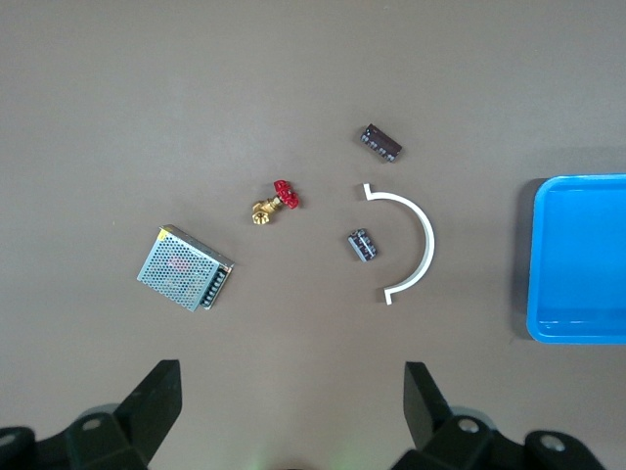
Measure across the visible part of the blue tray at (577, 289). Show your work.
True size ≈ 26.2 cm
Edges: (576, 175), (576, 343)
Apparent size = 343 - 175 = 168 px
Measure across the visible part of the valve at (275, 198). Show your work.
True size ≈ 7.2 cm
Edges: (253, 211), (292, 190)
Apparent size = sqrt((292 - 253)^2 + (211 - 190)^2) = 44 px
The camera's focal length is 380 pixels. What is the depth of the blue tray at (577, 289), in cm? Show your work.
Depth = focal length * true size / apparent size = 380 * 26.2 / 168 = 59.3 cm
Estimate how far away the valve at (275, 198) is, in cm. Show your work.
Depth = focal length * true size / apparent size = 380 * 7.2 / 44 = 62.2 cm
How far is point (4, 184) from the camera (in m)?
0.64
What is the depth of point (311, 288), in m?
0.64
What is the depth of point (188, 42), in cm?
58.9
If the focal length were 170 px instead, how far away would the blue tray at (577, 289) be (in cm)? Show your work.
Depth = focal length * true size / apparent size = 170 * 26.2 / 168 = 26.5 cm
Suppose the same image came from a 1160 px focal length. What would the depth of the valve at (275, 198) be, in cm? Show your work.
Depth = focal length * true size / apparent size = 1160 * 7.2 / 44 = 189.8 cm
